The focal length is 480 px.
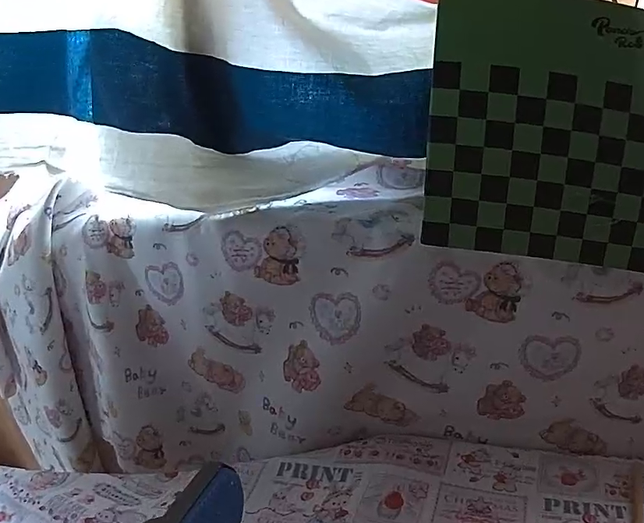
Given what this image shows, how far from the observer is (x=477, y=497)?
0.810ft

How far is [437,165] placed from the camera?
221mm

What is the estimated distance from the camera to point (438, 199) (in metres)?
0.227

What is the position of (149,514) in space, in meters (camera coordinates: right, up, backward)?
(-0.119, -0.151, -0.261)

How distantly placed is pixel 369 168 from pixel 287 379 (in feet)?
0.516

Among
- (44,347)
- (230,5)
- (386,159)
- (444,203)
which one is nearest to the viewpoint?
(444,203)

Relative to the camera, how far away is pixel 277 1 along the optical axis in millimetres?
259

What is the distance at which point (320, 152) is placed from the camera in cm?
31.7

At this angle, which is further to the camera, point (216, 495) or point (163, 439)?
point (163, 439)

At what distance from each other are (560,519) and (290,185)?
0.269m

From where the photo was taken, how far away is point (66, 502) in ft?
0.858

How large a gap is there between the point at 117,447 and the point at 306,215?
0.252 meters

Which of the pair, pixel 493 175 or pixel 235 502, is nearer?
pixel 235 502

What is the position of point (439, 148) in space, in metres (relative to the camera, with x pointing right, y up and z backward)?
(0.053, 0.054, -0.218)

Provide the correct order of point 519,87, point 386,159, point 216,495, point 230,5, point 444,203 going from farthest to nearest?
1. point 386,159
2. point 230,5
3. point 444,203
4. point 519,87
5. point 216,495

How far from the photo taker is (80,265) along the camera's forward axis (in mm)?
341

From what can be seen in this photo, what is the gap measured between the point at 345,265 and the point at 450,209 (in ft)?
0.256

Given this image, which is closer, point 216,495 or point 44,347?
point 216,495

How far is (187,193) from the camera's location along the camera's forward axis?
29.5 centimetres

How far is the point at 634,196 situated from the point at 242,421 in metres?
0.301

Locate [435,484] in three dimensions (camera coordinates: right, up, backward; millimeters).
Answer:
(64, -134, -260)

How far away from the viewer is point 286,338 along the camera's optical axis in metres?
0.311

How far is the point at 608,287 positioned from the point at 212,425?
306 mm
